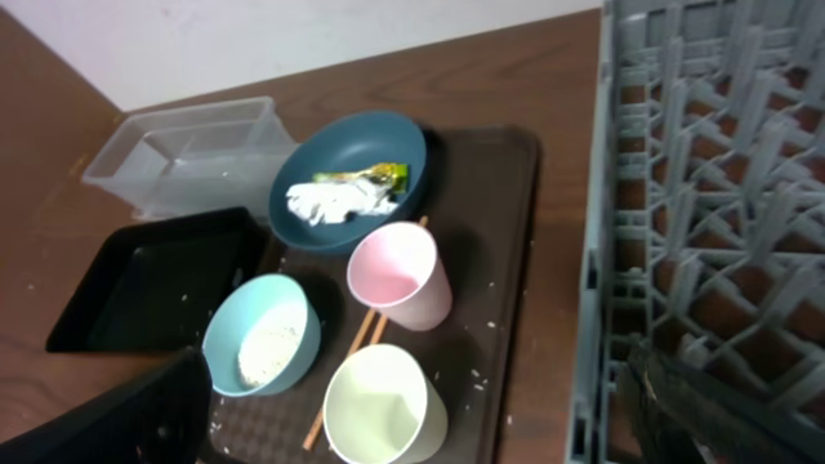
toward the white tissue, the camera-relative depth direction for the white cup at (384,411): farther
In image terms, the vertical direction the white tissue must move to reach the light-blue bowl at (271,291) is down.
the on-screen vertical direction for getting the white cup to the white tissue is up
